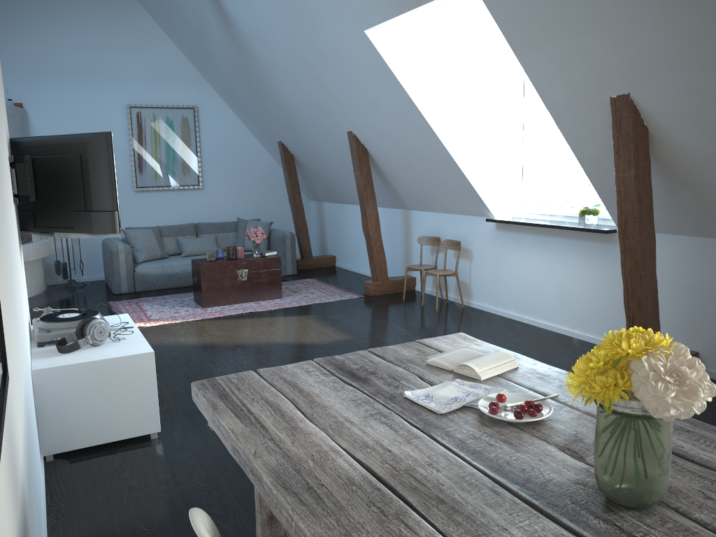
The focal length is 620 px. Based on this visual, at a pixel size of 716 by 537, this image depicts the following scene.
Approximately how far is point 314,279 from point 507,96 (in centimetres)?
359

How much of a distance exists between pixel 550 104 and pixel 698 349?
1.97 meters

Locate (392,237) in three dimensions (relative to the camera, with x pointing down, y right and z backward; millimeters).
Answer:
(-392, 436, -7810)

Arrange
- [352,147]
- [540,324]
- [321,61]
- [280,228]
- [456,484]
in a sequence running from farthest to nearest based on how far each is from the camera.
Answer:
[280,228] > [352,147] > [321,61] > [540,324] > [456,484]

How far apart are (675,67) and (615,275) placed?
1.93 meters

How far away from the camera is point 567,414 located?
1.73 m

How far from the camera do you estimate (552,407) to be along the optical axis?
178 centimetres

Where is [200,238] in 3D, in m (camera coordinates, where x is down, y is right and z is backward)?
(-0.41, -2.16, -8.50)

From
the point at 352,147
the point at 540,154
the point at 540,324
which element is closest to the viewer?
the point at 540,324

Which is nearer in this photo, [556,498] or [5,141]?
[556,498]

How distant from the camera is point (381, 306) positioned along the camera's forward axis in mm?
6612

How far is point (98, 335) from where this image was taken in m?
3.51

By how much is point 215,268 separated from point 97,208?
9.98ft

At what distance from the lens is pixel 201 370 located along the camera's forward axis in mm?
4668

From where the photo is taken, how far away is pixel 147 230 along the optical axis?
8.14 meters

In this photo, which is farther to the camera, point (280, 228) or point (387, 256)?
point (280, 228)

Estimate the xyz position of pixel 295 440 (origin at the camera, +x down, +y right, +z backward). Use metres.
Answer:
(0.45, -0.16, -1.62)

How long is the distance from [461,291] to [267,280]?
7.16 ft

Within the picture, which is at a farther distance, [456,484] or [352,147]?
[352,147]

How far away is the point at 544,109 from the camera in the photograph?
32.3ft

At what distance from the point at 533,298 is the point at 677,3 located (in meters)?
3.09

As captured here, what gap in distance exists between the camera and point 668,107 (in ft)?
11.6

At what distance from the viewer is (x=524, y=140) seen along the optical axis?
1515cm
